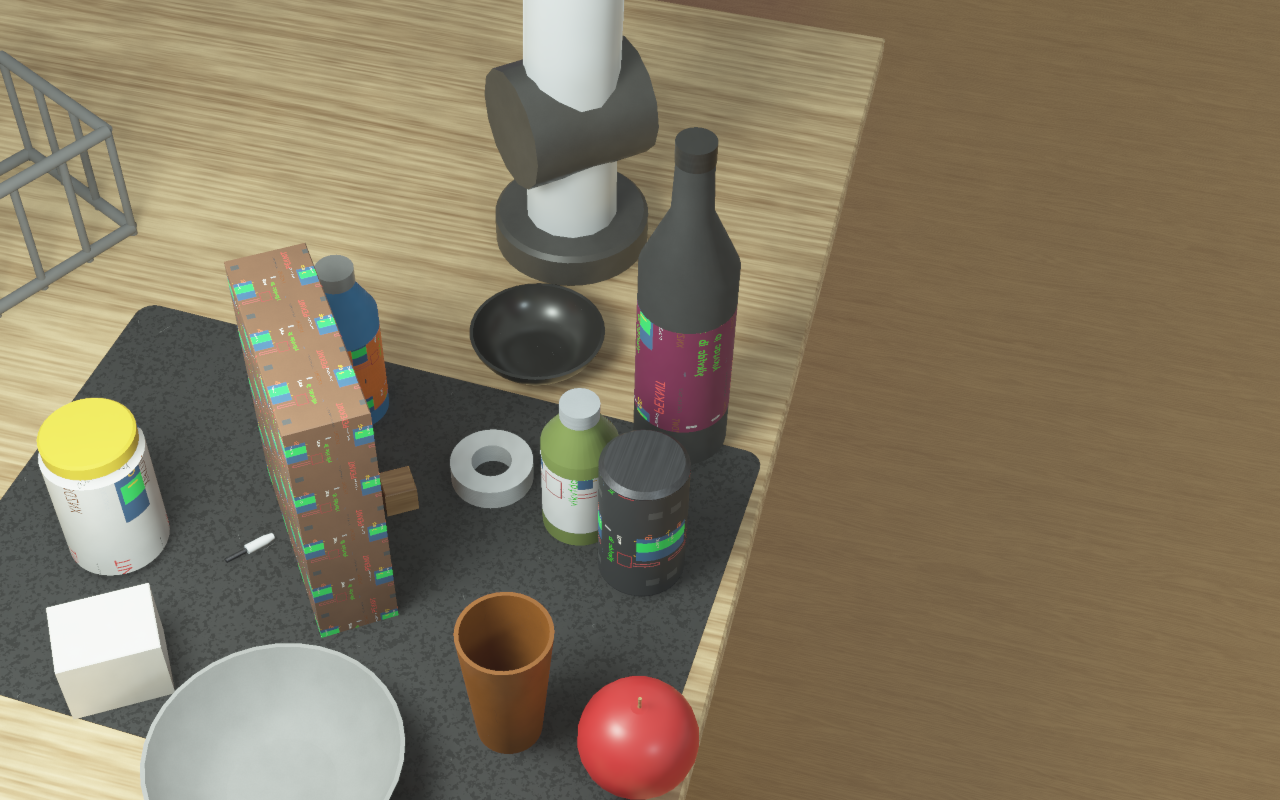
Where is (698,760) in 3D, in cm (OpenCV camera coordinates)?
(6.6, 40.8, 196.1)

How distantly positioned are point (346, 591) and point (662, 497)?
0.238 meters

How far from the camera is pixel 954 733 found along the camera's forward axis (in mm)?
1992

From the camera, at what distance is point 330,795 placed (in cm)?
118.0

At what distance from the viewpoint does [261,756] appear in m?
1.199

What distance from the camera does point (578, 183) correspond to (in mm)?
1476

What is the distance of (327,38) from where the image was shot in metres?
1.766

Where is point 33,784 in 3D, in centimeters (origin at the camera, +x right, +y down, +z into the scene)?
(-41.5, 26.3, 118.6)

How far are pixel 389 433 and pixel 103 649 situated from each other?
308mm

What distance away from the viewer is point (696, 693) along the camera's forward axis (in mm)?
1248

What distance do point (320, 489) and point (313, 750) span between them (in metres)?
0.190

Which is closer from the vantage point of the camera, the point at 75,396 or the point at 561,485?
the point at 561,485

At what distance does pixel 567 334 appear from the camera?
58.27 inches

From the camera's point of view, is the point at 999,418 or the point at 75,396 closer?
the point at 75,396

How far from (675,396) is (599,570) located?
14.5 cm

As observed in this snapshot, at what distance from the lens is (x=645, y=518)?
1.229 metres

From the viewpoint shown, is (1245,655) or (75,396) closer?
(75,396)

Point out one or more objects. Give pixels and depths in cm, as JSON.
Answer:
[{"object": "box", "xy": [314, 437], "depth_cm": 111.7}, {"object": "can", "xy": [642, 511], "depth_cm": 122.4}]
